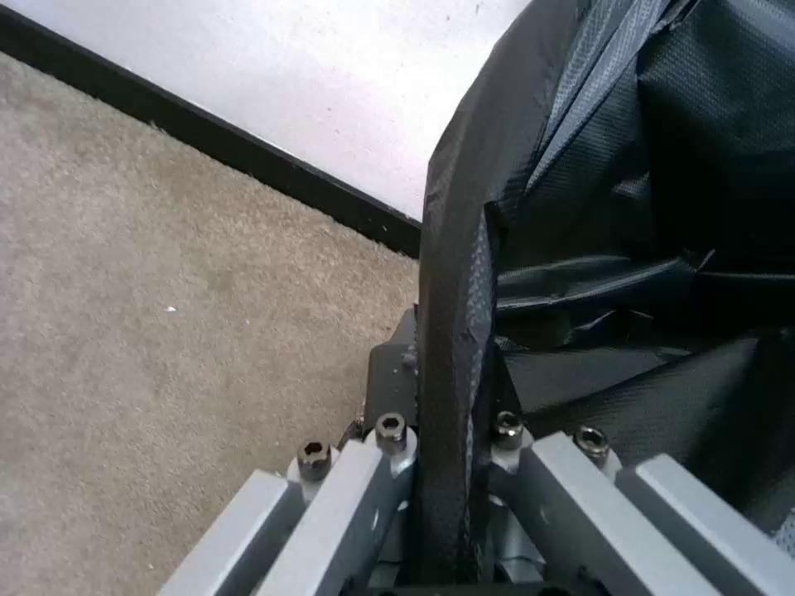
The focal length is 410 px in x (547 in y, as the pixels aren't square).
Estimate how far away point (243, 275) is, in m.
0.524
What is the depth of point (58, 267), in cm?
44.3
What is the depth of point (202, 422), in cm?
43.1
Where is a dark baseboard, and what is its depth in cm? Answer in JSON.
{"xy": [26, 40], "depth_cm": 50.1}
